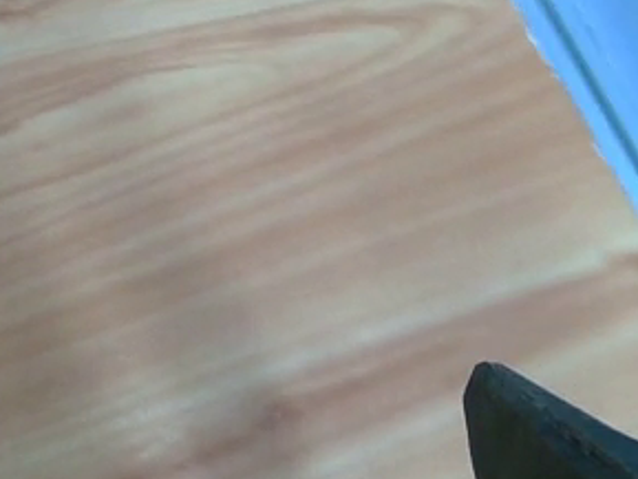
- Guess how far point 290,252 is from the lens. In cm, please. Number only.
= 28.1
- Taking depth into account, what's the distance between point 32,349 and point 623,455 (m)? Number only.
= 0.193
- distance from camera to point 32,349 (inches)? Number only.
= 9.9
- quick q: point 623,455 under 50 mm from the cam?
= No.
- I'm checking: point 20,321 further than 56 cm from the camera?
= No.
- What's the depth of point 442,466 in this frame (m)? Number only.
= 0.267
